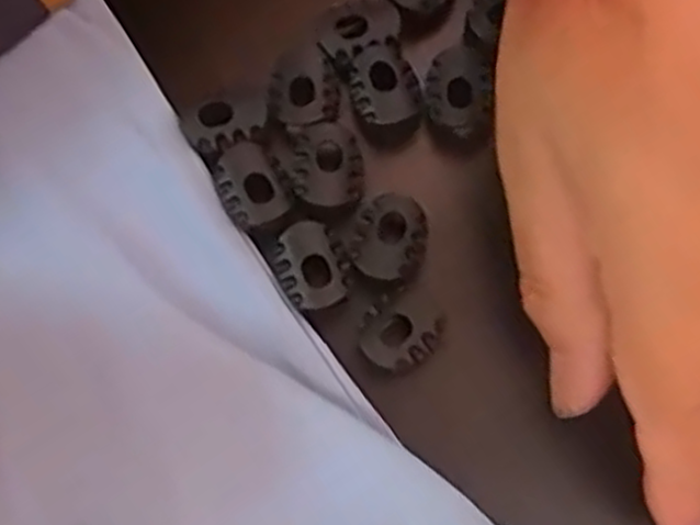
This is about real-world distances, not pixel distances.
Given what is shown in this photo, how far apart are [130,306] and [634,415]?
0.386 ft

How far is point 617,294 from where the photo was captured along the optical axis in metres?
0.152

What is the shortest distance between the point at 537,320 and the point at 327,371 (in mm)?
52

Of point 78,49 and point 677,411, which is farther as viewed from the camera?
point 78,49

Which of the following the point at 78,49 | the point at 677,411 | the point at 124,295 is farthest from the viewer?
the point at 78,49

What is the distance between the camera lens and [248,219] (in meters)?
0.207

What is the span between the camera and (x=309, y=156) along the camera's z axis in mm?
209

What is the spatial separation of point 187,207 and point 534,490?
115 mm

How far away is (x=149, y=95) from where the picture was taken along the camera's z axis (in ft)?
0.724

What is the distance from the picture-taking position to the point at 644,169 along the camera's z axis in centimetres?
14.0

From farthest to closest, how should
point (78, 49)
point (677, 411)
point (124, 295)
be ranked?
point (78, 49), point (124, 295), point (677, 411)

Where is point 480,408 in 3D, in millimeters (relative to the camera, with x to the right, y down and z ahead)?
(36, 40, 226)

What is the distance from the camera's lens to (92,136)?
0.219 metres

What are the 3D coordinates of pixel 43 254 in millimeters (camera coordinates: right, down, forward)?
(-73, -1, 211)

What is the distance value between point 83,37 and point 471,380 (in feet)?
0.444

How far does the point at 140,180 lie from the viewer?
21.4 centimetres

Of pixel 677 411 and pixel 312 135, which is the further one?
pixel 312 135

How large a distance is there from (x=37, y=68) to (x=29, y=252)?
0.158 feet

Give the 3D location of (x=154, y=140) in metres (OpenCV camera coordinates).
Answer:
(-0.048, -0.030, 0.217)

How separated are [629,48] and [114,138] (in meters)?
0.130

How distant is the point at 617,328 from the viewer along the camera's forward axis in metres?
0.155

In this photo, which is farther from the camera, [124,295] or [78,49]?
[78,49]

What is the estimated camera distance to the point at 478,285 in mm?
226
